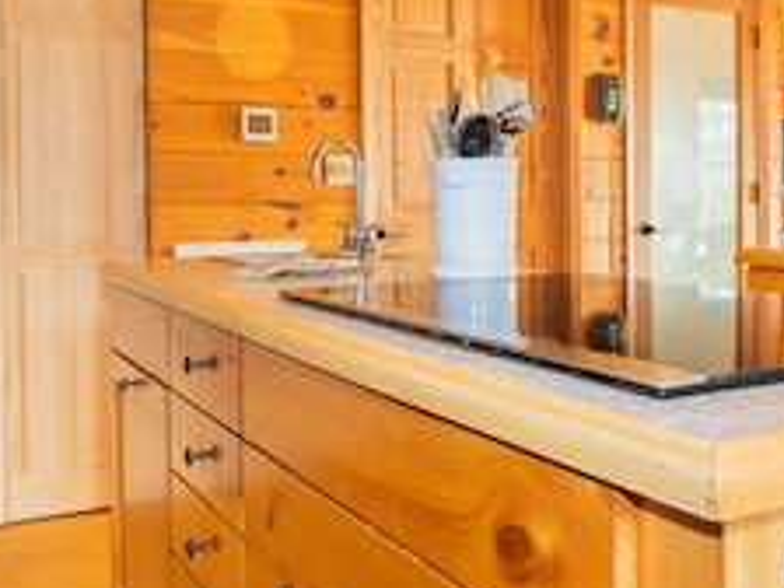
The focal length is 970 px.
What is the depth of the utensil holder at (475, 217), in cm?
161.0
